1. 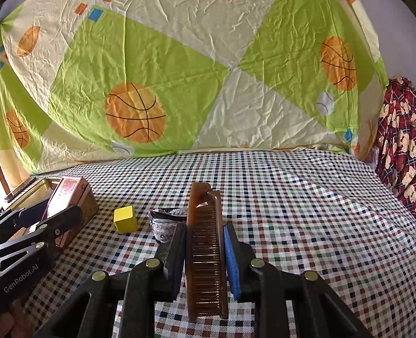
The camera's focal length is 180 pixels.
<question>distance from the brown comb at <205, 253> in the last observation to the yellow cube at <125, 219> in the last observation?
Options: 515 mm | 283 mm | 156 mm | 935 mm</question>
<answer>156 mm</answer>
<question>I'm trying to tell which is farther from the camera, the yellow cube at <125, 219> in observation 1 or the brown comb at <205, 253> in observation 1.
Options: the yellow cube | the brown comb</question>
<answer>the yellow cube</answer>
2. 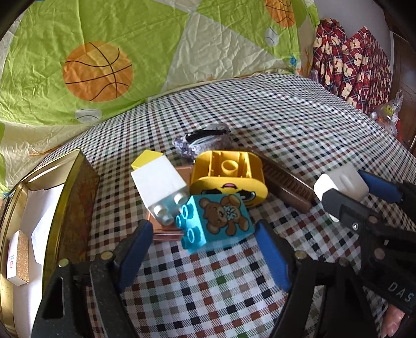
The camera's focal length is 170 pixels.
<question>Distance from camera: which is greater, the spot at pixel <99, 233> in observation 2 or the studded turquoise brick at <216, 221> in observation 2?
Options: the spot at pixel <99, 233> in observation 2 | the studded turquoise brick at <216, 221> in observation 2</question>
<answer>the spot at pixel <99, 233> in observation 2</answer>
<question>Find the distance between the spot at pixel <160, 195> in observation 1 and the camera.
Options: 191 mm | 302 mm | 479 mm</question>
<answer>302 mm</answer>
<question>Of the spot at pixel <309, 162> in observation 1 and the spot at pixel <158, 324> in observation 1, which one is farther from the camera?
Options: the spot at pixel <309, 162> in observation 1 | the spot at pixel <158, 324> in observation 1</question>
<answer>the spot at pixel <309, 162> in observation 1</answer>
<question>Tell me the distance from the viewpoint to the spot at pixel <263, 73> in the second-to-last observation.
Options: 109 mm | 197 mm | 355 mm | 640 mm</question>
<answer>355 mm</answer>
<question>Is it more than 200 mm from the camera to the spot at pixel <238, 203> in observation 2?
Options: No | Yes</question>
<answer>No</answer>
